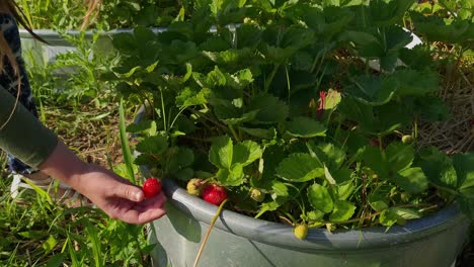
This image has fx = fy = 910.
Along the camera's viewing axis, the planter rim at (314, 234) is 1.59 metres out.
